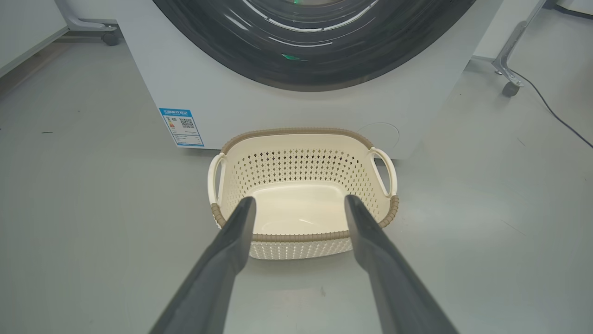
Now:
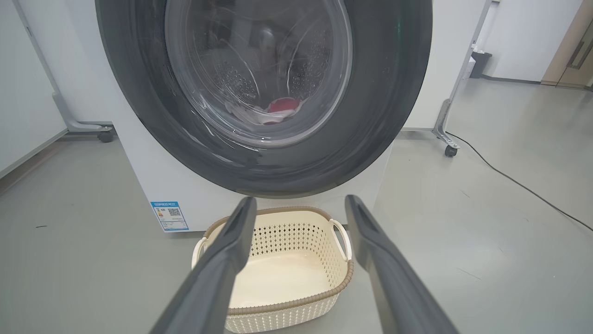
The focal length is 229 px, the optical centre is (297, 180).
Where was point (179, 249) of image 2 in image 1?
[193, 168]
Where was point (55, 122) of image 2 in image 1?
[54, 17]
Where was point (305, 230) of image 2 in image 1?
[337, 159]
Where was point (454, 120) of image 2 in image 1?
[518, 55]
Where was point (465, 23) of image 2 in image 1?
out of view
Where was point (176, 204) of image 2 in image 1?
[188, 113]
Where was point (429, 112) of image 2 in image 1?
[496, 37]
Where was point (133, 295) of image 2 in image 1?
[146, 209]
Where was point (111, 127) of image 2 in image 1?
[115, 26]
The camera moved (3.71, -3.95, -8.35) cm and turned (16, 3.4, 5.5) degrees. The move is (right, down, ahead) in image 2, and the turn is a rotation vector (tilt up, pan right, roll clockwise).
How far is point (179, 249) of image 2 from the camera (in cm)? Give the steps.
Match in image 1: (193, 168)
Lens distortion: small
With the camera's turn undone = (193, 168) rotated by (-16, -3.4, -5.5) degrees = (175, 245)
Parallax in x = 175 - 179 = -4 px, too small to triangulate
Depth ≈ 61.0 cm
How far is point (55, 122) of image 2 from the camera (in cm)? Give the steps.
Match in image 1: (54, 17)
Lens distortion: too large to triangulate
Depth ≈ 93.5 cm
